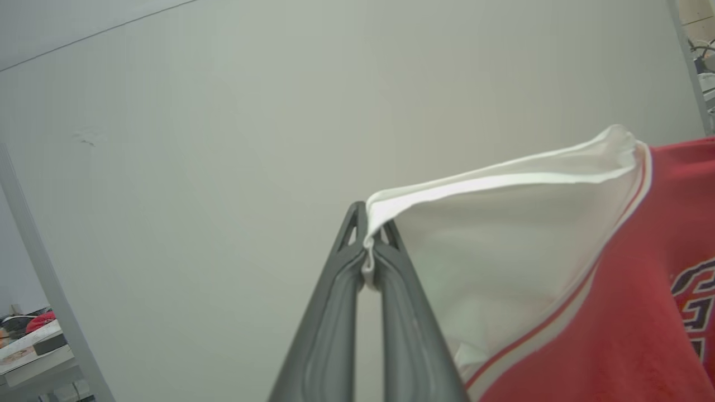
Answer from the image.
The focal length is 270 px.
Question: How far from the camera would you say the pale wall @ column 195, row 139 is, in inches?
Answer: 15.0 inches

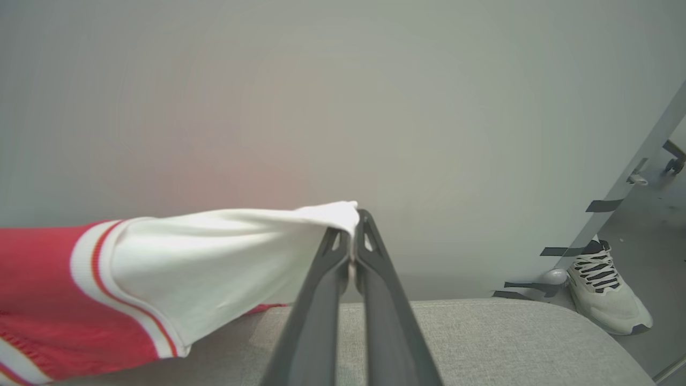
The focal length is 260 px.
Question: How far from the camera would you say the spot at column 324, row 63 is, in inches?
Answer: 9.5 inches

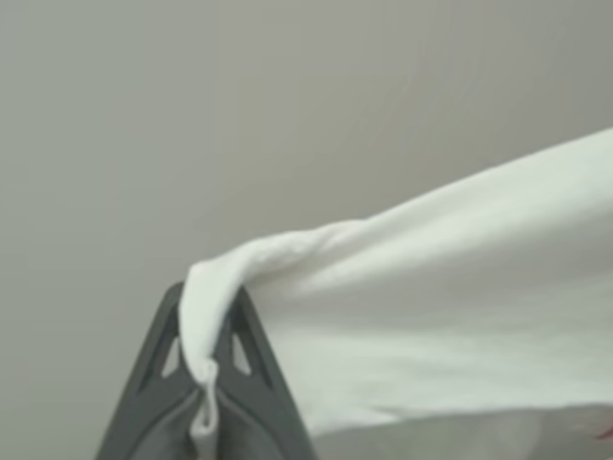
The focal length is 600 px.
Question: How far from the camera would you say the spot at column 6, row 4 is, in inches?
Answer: 16.3 inches

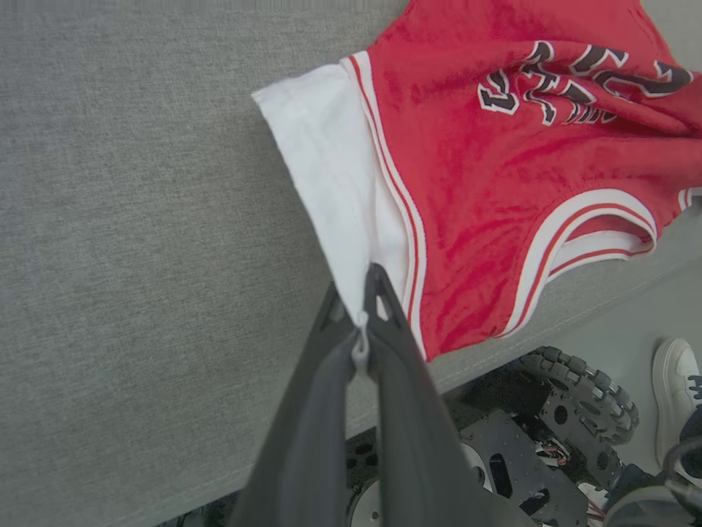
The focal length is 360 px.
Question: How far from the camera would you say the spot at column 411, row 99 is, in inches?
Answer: 7.6 inches

